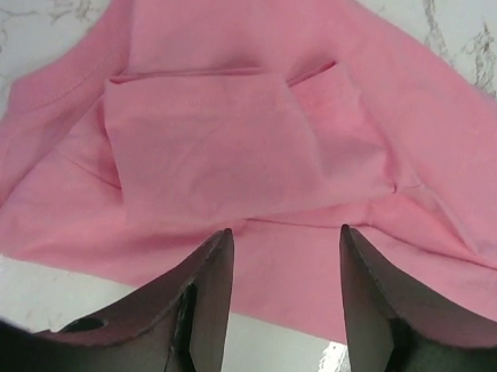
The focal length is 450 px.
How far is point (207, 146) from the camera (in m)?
0.27
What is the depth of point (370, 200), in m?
0.33
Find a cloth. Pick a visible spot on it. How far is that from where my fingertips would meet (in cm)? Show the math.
Where the fingertips would meet: pixel (284, 240), depth ≈ 14.9 cm
Cloth: pixel (235, 96), depth ≈ 27.9 cm
Forward = object depth - fingertip depth = 27.9 - 14.9 = 13.0 cm
Right of the fingertips ≈ -3.2 cm
Down from the fingertips ≈ -7.4 cm
Distance = √(forward² + right² + down²) = √(13.0² + (-3.2)² + (-7.4)²) = 15.3 cm
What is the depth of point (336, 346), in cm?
32.9
